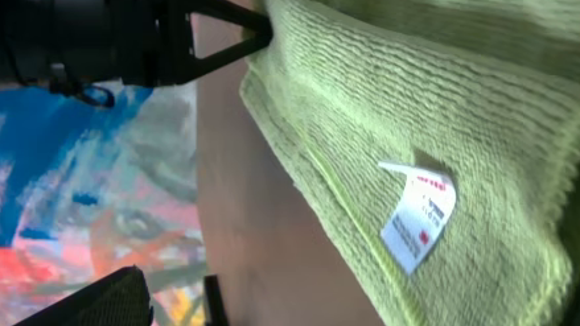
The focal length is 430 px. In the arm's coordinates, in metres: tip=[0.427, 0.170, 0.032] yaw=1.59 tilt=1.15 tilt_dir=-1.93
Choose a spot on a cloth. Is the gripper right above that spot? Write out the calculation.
Cloth: pixel (457, 62)
Going straight down, the gripper lands at: (472, 274)
Offset right in the picture ≈ -0.005 m
Offset up in the picture ≈ 0.054 m
Picture right, in the arm's axes = (cos(yaw), sin(yaw)) = (cos(1.59), sin(1.59)) = (-0.019, 1.000)
Picture up, in the arm's axes = (-sin(yaw), cos(yaw)) = (-1.000, -0.019)
Move = offset right · picture right + offset up · picture up = -0.005 · (-0.019, 1.000) + 0.054 · (-1.000, -0.019) = (-0.054, -0.006) m
New position = tip + move = (0.427, 0.170) + (-0.054, -0.006) = (0.373, 0.164) m
Length of the move = √((-0.054)² + (-0.006)²) = 0.054 m
Lined up (within 0.02 m)? 0.054 ≥ 0.02, so no
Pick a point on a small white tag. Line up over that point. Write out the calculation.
Small white tag: pixel (411, 231)
Going straight down, the gripper lands at: (472, 274)
Offset right in the picture ≈ -0.027 m
Offset up in the picture ≈ 0.004 m
Picture right, in the arm's axes = (cos(yaw), sin(yaw)) = (cos(1.59), sin(1.59)) = (-0.019, 1.000)
Picture up, in the arm's axes = (-sin(yaw), cos(yaw)) = (-1.000, -0.019)
Move = offset right · picture right + offset up · picture up = -0.027 · (-0.019, 1.000) + 0.004 · (-1.000, -0.019) = (-0.003, -0.027) m
New position = tip + move = (0.427, 0.170) + (-0.003, -0.027) = (0.424, 0.143) m
Length of the move = √((-0.003)² + (-0.027)²) = 0.027 m
Already lined up (within 0.02 m)? 0.027 ≥ 0.02, so no
